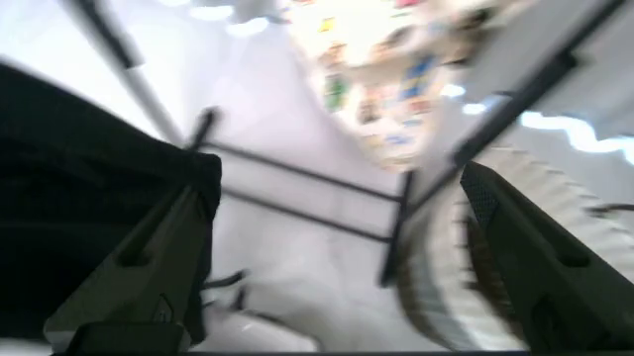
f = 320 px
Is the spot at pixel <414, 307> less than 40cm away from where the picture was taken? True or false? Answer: False
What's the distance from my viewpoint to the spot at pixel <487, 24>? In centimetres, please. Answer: 20.9
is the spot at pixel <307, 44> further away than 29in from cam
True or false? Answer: False
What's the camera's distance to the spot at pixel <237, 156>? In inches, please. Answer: 43.0
